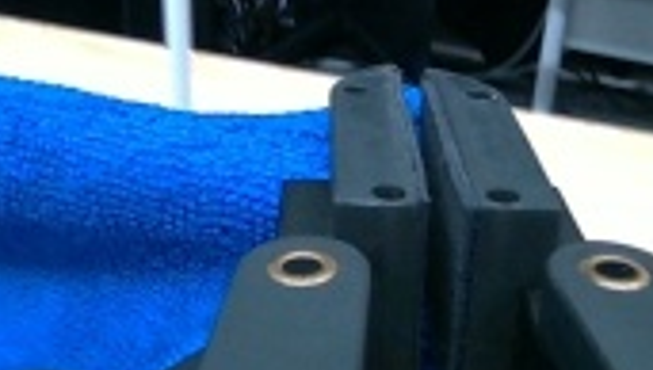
Estimate the distance from the camera to the spot at (494, 192). Answer in mm. Roughly is fine.
~80 millimeters
Depth ordering question: the spot at (238, 104) in front of the spot at (490, 196) relative to the camera? Yes or no?
No
From the spot at (238, 104), how far is the spot at (494, 192) (mm)? Roughly is fine.
~463 millimeters
How distant is the spot at (490, 196) from the spot at (521, 24) (mm)? Roughly is fine.
~2078 millimeters
How far is the spot at (521, 24) from where the picture was taken (mm)? Roughly is fine.
~2061 millimeters
